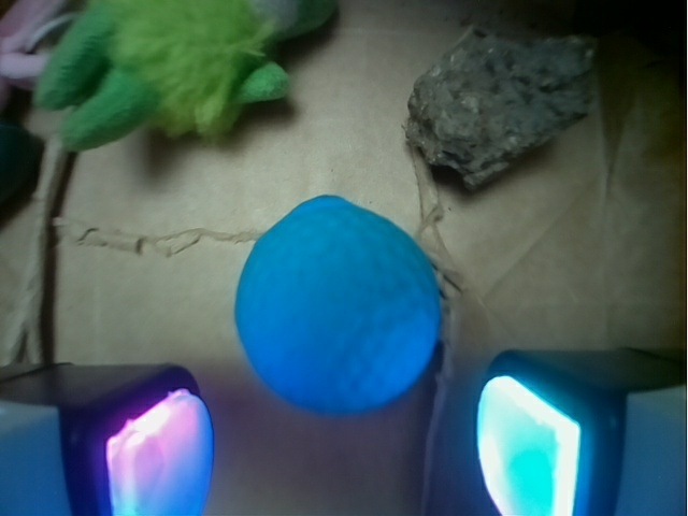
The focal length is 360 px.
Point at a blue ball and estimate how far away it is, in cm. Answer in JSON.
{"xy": [339, 305], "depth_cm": 5.7}
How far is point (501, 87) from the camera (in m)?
0.071
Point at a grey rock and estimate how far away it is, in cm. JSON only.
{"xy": [499, 102], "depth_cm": 7.1}
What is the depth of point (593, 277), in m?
0.091
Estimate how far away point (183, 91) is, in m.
0.074
